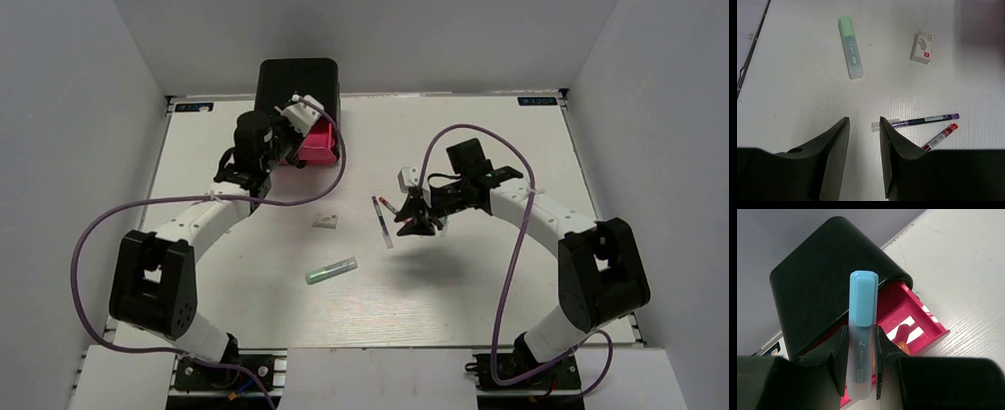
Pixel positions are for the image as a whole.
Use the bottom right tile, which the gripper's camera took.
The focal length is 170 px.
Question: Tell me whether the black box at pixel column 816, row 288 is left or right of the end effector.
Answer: In the photo, the black box at pixel column 816, row 288 is found to the left of the gripper.

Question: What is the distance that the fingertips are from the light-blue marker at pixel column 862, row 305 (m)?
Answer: The straight-line distance between the gripper tips and the light-blue marker at pixel column 862, row 305 is 0.031m.

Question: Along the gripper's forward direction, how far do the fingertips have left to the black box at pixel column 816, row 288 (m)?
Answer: Ignoring sideways offset, the black box at pixel column 816, row 288 is ahead of the fingertips along the approach axis by 0.087m.

